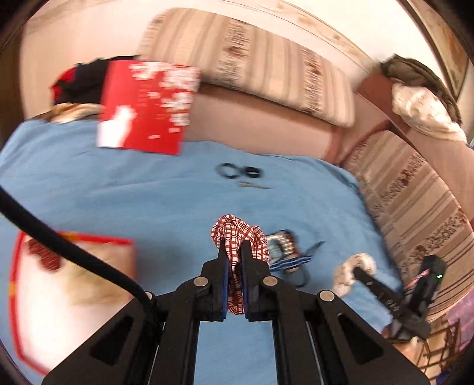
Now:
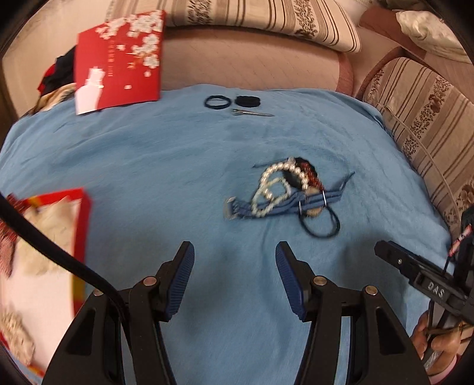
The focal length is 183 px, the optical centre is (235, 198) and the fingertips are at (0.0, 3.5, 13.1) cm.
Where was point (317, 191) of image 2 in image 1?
[296, 256]
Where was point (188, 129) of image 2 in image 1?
[205, 197]
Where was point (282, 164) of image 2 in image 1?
[274, 236]
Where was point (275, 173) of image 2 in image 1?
[268, 242]
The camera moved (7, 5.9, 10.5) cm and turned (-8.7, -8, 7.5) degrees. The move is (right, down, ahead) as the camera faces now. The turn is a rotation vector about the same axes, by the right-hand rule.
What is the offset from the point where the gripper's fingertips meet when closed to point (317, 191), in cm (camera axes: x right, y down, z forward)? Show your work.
In image 1: (296, 256)
Lens distortion: too large to triangulate
Estimated depth ~ 23.0 cm
Right of the camera ~ 11.1 cm
Down from the camera ~ -1.0 cm
From the fingertips = (right, down, depth) - fingertips = (11.1, -1.0, 23.0) - (0.0, 3.5, 13.1) = (11.1, -4.5, 9.9) cm
If I closed now, would that point be between the fingertips? no
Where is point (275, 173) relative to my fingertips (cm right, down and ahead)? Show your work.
In image 1: (268, 242)
Lens distortion: too large to triangulate
Estimated depth ~ 25.6 cm
Right of the camera = (x - centre x) * depth / focal length = (275 - 235) * 25.6 / 183 = 5.6 cm
Down from the camera = (y - centre y) * depth / focal length = (173 - 198) * 25.6 / 183 = -3.5 cm
From the fingertips = (right, down, depth) - fingertips = (5.6, -3.5, 25.6) - (0.0, 3.5, 13.1) = (5.6, -7.0, 12.5) cm
If I closed now, would that point be between the fingertips? no
